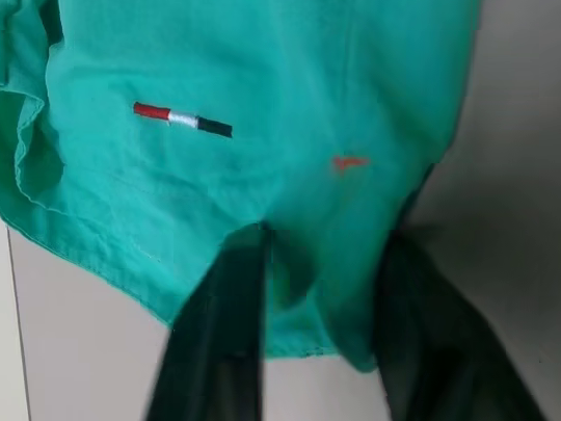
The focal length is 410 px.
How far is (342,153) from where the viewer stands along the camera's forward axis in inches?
3.23

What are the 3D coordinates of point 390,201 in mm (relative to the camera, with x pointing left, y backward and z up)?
(-21, -81, 2)

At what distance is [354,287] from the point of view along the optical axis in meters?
0.083

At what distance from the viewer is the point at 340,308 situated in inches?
3.31

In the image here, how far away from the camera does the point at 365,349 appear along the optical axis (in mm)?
88

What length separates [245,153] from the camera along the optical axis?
0.114m

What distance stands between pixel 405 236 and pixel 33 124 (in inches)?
6.58

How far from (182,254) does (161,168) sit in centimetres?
3.0

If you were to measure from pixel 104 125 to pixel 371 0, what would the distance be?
4.33 inches

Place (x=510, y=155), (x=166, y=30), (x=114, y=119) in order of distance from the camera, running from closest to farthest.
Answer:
(x=510, y=155) < (x=166, y=30) < (x=114, y=119)

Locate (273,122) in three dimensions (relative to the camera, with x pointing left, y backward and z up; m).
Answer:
(0.002, -0.104, 0.022)

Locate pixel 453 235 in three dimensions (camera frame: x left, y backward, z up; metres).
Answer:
(-0.034, -0.080, -0.005)

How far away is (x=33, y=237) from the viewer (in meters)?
0.199

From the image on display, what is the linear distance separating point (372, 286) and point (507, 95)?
4.3 centimetres

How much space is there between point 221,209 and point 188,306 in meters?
0.055

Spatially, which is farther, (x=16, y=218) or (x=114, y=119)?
(x=16, y=218)

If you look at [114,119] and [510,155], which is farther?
[114,119]

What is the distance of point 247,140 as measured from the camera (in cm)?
11.2

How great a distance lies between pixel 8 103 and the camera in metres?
0.178

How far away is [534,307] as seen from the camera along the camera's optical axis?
0.247 ft

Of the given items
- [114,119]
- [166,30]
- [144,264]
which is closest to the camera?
[166,30]

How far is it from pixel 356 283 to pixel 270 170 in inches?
1.55

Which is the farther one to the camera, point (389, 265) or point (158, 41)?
point (158, 41)
